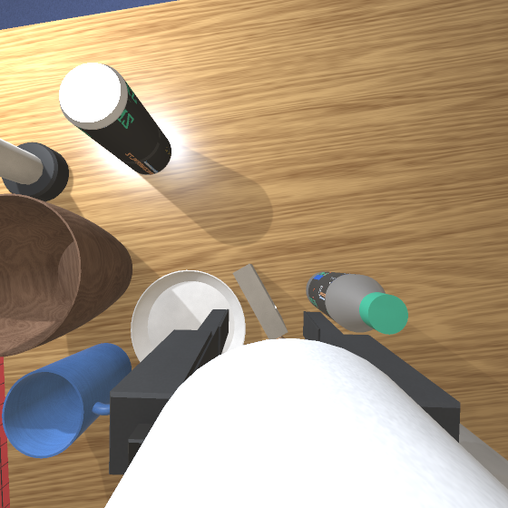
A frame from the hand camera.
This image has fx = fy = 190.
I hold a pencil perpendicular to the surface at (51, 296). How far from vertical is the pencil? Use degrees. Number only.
70
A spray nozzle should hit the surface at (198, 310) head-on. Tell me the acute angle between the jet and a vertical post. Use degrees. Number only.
0
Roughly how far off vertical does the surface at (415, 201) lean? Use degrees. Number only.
90
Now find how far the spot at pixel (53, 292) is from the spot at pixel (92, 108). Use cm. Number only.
26.0
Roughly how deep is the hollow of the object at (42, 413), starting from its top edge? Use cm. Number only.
8.0
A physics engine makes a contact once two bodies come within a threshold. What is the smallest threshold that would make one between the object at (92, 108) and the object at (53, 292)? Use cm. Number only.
8.6
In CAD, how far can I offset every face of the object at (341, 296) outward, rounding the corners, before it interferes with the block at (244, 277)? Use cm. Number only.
4.8
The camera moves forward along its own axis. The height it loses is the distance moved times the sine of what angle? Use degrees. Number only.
86
